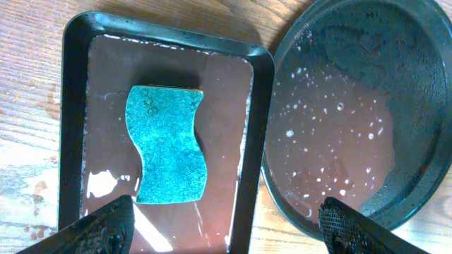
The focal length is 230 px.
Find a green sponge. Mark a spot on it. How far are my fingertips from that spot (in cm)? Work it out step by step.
Where the fingertips would meet: pixel (224, 208), depth ≈ 9.5 cm
Green sponge: pixel (160, 108), depth ≈ 21.4 cm
Forward = object depth - fingertip depth = 21.4 - 9.5 = 11.9 cm
Right of the fingertips ≈ -6.1 cm
Down from the fingertips ≈ -5.2 cm
Straight-line distance = √(forward² + right² + down²) = √(11.9² + (-6.1)² + (-5.2)²) = 14.3 cm
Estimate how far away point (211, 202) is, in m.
0.277
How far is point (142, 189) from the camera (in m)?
0.222
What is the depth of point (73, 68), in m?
0.196
